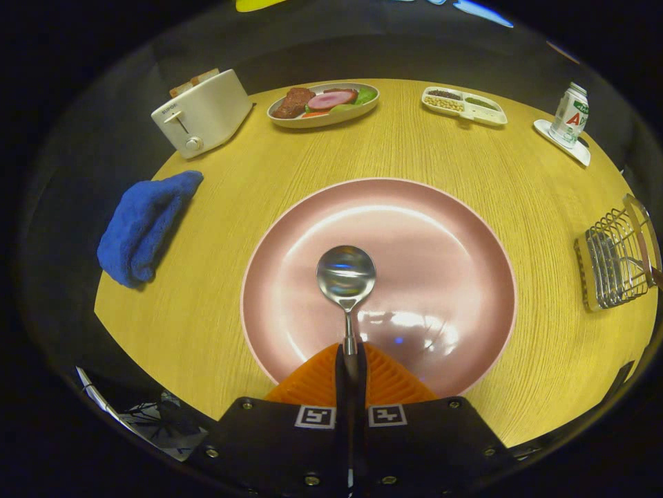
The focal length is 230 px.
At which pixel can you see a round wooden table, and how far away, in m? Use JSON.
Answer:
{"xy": [209, 277], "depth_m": 0.213}

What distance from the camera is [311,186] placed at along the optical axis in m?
0.24

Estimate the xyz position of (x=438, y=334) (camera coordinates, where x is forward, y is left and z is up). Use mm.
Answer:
(139, -76, -70)

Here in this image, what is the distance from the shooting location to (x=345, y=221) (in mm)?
195

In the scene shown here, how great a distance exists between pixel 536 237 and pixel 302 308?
239mm

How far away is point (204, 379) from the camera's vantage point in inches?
6.42

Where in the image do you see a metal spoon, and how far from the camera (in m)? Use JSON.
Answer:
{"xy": [346, 273], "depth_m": 0.158}

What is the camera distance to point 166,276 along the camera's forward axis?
230 millimetres

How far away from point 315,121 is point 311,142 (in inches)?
1.52

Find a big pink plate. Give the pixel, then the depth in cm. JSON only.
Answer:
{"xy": [458, 228], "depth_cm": 16.3}

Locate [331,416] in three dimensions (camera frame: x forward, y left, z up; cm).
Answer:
(6.0, 0.2, -6.9)

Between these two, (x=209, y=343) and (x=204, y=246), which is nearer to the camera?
(x=209, y=343)

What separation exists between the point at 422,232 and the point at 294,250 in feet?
0.36

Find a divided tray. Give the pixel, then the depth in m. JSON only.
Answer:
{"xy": [463, 105], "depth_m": 0.266}

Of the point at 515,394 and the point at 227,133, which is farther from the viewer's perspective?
the point at 227,133

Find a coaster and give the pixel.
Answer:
(579, 152)

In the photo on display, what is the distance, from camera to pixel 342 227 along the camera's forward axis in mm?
193

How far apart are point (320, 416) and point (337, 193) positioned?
18.2cm

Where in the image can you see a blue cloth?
(143,221)

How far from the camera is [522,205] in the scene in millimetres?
177

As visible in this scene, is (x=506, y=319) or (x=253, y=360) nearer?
(x=506, y=319)

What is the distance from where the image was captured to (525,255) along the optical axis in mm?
155

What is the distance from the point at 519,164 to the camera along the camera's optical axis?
0.20 meters
